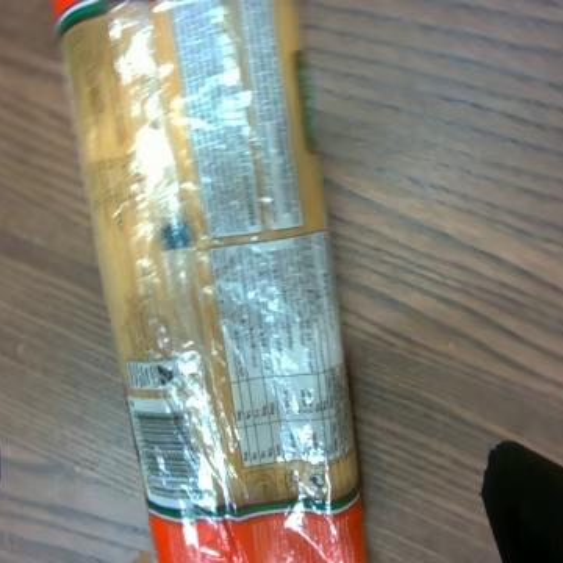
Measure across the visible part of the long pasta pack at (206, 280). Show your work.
Actual span ≈ 8.1 cm
Edges: (106, 295), (331, 262)
Span in pixels = √((331 - 106)² + (295 - 262)²) = 227 px
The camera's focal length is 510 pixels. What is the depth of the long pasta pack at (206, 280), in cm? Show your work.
Distance = focal length · actual span / span in pixels = 510 · 8.1 / 227 = 18.2 cm
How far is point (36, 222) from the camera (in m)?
0.209
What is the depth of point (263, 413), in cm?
17.7
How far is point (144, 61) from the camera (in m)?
0.159
